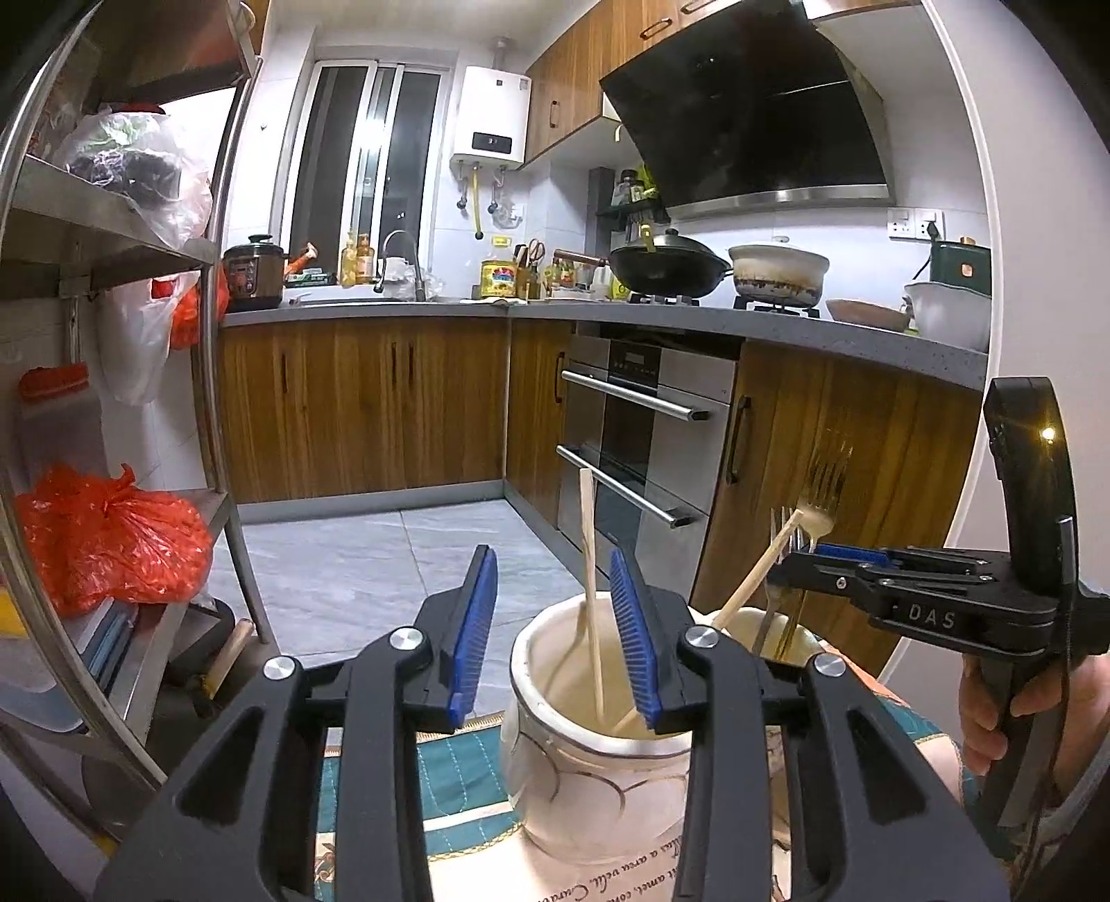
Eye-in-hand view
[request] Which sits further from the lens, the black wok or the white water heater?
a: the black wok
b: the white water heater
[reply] b
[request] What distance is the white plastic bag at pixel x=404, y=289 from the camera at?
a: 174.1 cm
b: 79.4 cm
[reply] a
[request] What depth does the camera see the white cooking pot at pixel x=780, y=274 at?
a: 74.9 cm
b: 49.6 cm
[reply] a
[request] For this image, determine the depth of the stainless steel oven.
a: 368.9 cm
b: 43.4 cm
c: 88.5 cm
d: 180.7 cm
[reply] c
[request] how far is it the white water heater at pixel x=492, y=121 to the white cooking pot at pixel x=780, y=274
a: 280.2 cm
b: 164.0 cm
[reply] b
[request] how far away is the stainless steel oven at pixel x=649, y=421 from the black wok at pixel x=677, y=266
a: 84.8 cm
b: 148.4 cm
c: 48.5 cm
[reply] c
